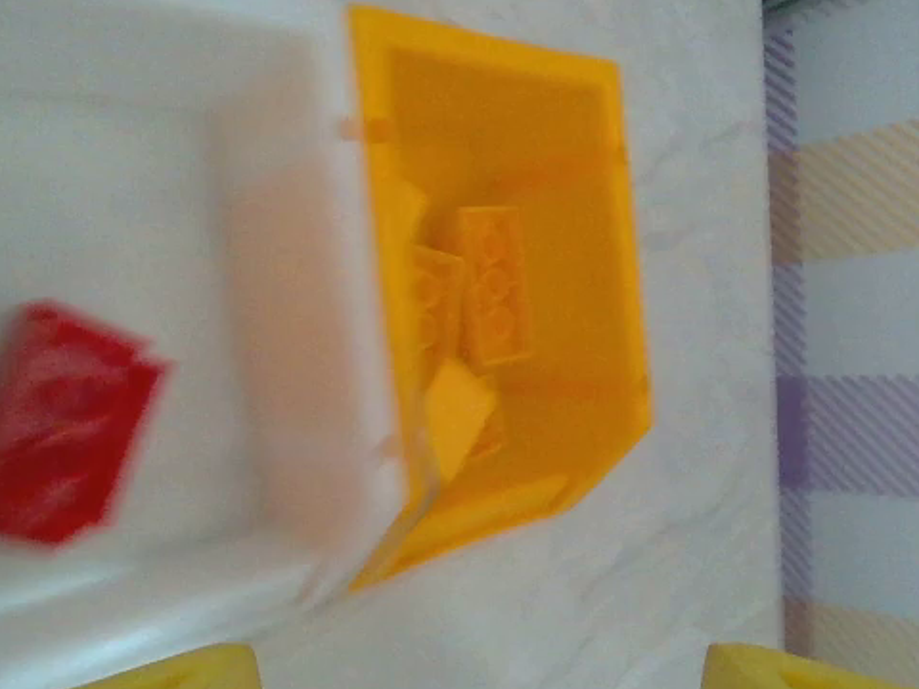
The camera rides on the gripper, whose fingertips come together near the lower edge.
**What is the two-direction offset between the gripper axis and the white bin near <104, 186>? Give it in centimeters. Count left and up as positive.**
(11.8, 2.9)

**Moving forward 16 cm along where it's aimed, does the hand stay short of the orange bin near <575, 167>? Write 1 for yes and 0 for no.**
1

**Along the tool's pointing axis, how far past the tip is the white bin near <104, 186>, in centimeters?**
17.4

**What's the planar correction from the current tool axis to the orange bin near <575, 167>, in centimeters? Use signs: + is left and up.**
(-3.9, 2.5)

